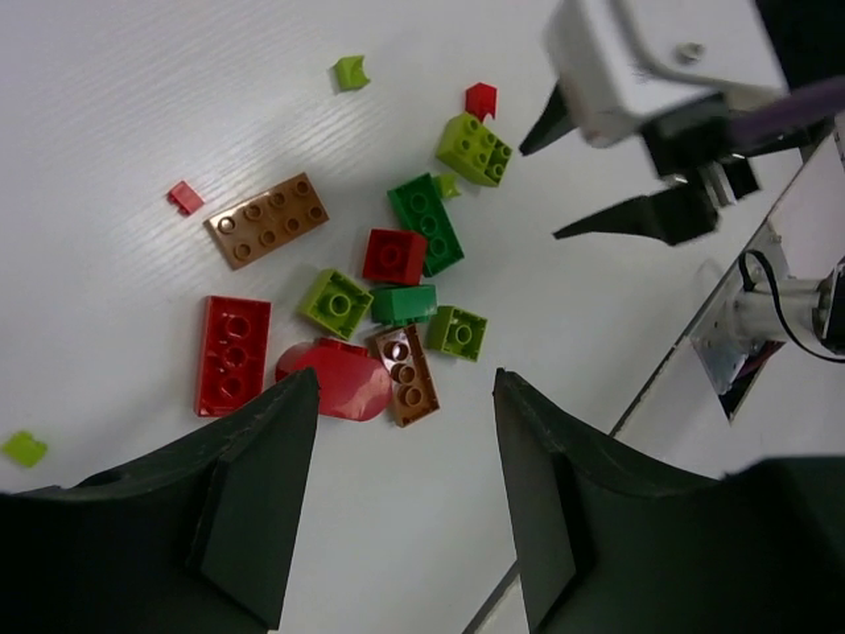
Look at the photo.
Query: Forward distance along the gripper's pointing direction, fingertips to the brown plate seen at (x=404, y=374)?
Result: approximately 4.5in
